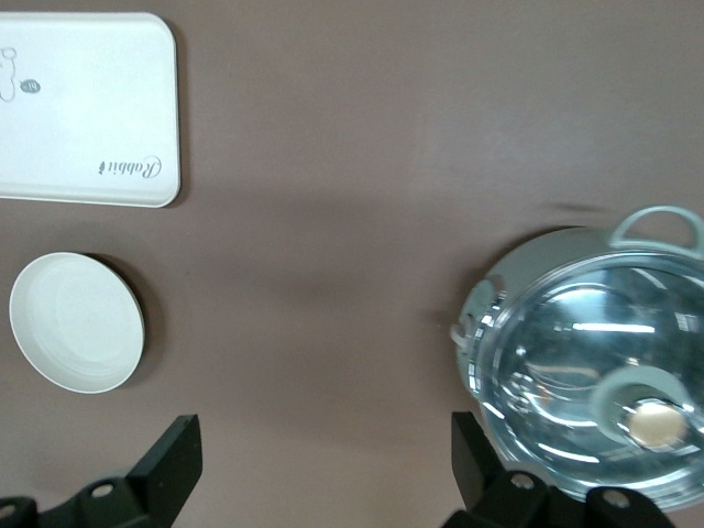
For this image, determine the depth of the plate near (77,323).
A: 2.033 meters
B: 0.593 meters
C: 1.098 meters
-> B: 0.593 meters
From this photo, how wide is the plate near (77,323)?
A: 0.201 meters
B: 0.039 meters
C: 0.067 meters
D: 0.116 meters
-> A: 0.201 meters
